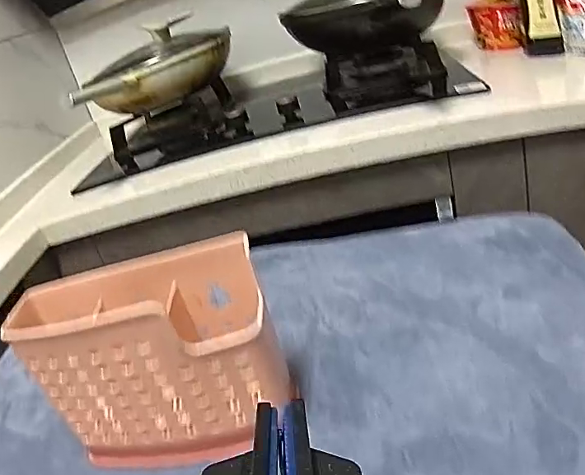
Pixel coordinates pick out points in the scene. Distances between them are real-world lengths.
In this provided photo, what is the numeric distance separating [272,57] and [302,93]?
26.8 centimetres

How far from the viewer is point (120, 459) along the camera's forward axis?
37.2 cm

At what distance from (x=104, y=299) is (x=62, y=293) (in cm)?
3.5

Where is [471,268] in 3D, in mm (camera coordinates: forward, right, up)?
(484, 177, -28)

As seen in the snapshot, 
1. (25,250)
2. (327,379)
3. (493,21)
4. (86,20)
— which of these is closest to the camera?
(327,379)

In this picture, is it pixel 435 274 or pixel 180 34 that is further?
pixel 180 34

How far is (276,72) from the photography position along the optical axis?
4.021 feet

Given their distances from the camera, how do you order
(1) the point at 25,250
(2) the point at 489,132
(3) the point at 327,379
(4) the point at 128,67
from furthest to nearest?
(4) the point at 128,67, (1) the point at 25,250, (2) the point at 489,132, (3) the point at 327,379

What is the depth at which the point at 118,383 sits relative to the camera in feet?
1.083

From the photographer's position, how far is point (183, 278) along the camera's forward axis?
1.187 ft

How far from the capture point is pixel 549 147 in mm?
700

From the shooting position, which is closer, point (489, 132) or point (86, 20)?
point (489, 132)

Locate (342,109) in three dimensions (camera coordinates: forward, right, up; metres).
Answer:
(0.835, 0.083, 0.214)

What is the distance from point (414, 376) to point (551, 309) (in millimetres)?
139

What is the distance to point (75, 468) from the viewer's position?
0.380 m

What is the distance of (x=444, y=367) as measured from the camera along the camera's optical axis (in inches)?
15.12

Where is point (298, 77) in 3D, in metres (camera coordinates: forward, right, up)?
(1.173, 0.016, 0.380)

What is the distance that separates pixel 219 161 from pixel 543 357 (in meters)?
0.575

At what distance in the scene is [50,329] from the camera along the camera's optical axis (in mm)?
307

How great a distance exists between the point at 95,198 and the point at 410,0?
597mm

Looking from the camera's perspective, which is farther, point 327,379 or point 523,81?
point 523,81

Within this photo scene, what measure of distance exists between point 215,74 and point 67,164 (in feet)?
1.466

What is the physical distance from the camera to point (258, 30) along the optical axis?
1.199m
